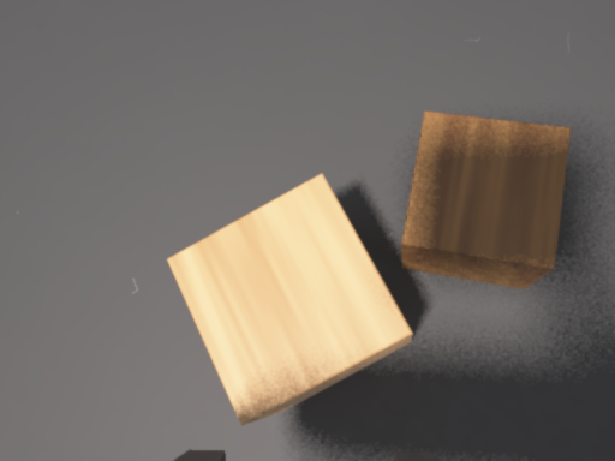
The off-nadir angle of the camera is 17°.
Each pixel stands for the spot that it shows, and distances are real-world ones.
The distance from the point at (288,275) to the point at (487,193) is 5.8 cm.
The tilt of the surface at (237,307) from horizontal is 0°.
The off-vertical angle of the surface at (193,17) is 90°.
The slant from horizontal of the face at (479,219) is 0°.
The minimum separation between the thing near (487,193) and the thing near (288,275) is 1.0 cm.
